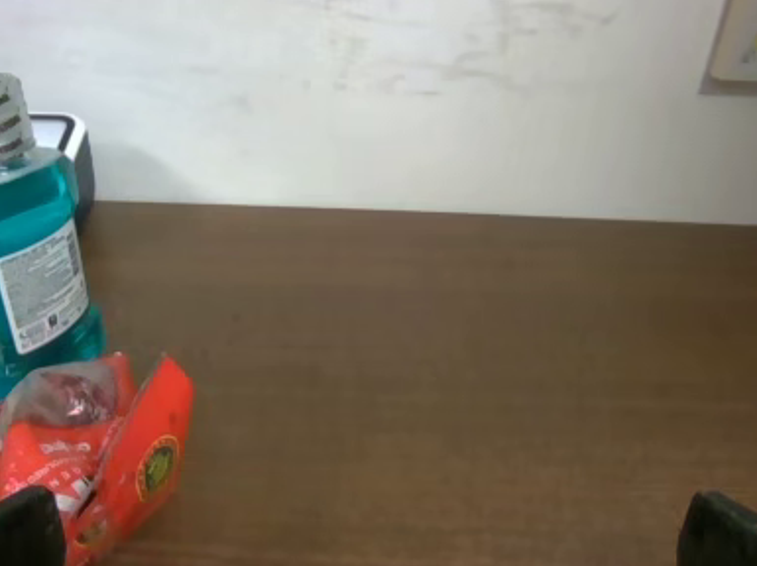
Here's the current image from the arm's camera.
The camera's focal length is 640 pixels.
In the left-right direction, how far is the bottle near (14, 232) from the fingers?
172 millimeters left, more or less.
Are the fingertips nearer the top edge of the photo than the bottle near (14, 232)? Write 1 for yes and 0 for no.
0.
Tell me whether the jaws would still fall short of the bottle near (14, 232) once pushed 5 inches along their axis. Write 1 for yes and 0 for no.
1
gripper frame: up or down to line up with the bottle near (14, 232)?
Move down.
